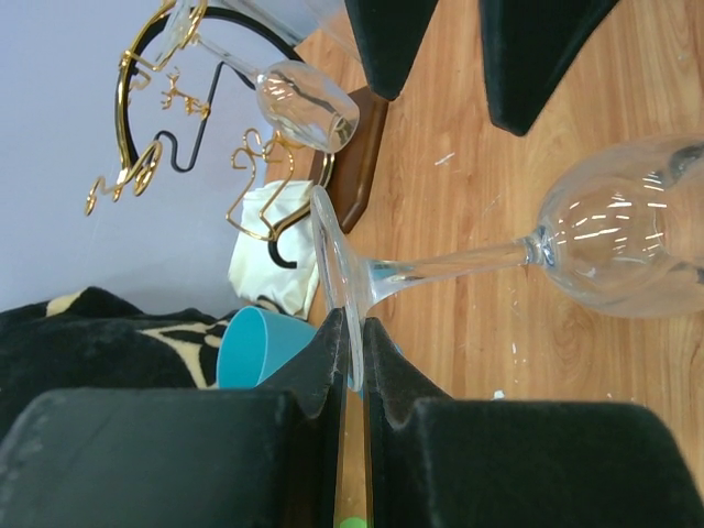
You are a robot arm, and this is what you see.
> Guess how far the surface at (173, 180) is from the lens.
About 28.3 inches.
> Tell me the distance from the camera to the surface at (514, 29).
About 3.9 inches.
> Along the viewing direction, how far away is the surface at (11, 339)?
About 18.6 inches.
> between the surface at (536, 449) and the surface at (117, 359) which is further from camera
The surface at (117, 359).
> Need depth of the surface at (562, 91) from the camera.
About 15.0 inches.
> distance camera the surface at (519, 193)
About 15.3 inches.
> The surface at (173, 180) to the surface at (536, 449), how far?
About 30.6 inches.
